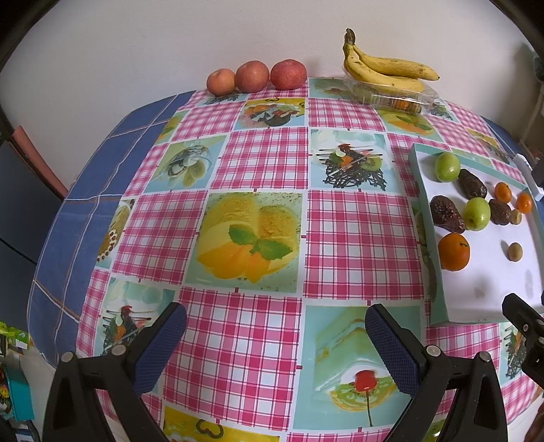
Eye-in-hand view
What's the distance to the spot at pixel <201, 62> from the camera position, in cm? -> Roughly 43.2 centimetres from the viewpoint.
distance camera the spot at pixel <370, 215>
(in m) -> The camera is 0.217 metres from the spot at pixel <370, 215>.
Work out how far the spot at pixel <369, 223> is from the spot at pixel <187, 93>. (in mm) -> Approximately 572 millimetres.
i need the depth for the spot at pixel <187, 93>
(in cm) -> About 49.5 centimetres from the camera.
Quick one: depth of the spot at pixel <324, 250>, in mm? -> Roughly 203 millimetres from the viewpoint.
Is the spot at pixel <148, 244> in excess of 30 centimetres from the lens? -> No.
